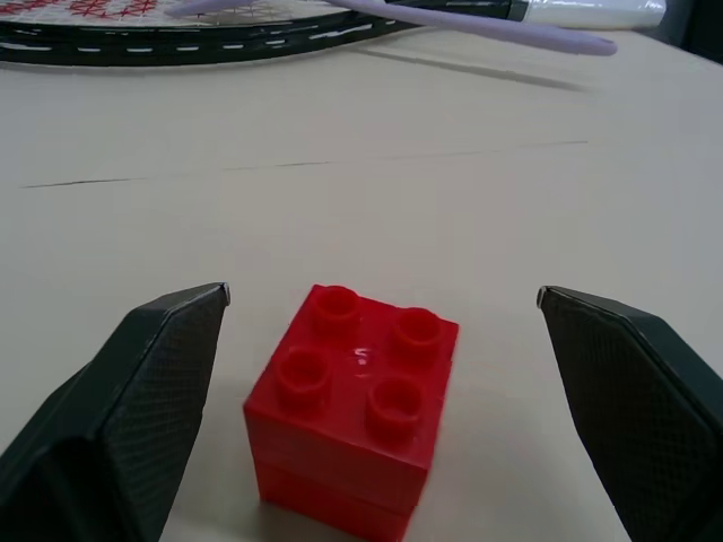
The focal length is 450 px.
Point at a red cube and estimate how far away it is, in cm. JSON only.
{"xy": [353, 404], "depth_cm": 8.1}
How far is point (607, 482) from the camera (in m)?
0.07
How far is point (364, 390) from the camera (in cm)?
8.4
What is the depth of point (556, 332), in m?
0.09
